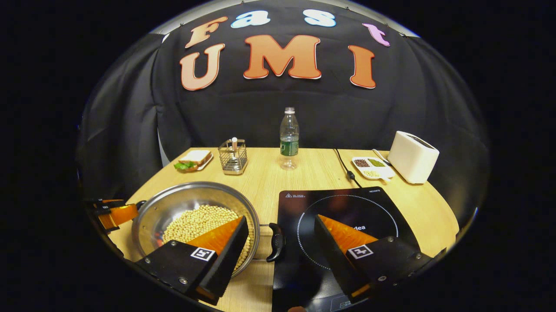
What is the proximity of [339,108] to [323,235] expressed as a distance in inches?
24.74

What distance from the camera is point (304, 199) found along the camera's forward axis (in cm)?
28.5

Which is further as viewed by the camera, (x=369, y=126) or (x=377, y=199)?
(x=369, y=126)

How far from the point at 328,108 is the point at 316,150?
0.232 meters

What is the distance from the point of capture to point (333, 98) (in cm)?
54.7

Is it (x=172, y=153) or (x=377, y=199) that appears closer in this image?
(x=377, y=199)

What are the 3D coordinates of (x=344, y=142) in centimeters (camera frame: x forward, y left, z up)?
(65.4, -34.0, 9.7)

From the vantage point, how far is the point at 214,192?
11.31 inches

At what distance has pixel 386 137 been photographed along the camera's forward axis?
62.4cm

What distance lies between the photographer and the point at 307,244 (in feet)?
0.614

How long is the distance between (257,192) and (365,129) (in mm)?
631

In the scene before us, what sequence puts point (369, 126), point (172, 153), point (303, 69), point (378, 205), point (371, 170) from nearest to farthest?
point (378, 205) → point (371, 170) → point (303, 69) → point (369, 126) → point (172, 153)

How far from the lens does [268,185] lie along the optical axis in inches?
16.02

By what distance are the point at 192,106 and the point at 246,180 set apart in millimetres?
539

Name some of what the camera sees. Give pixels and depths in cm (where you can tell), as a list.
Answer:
- wire holder [232,158]
- cable [349,172]
- water bottle [289,138]
- black induction cooktop [343,208]: 24.4 cm
- divided dish [372,167]: 44.2 cm
- plate [206,163]: 50.6 cm

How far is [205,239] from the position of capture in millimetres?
86

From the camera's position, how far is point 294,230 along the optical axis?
0.713 ft

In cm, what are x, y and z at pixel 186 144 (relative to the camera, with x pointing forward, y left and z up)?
(67.1, 53.7, 10.0)
